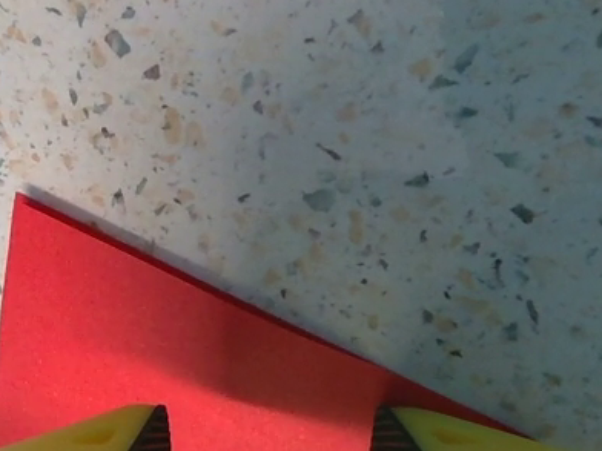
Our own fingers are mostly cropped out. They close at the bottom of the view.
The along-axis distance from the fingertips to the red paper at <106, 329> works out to 2 centimeters.
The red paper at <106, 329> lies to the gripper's left.
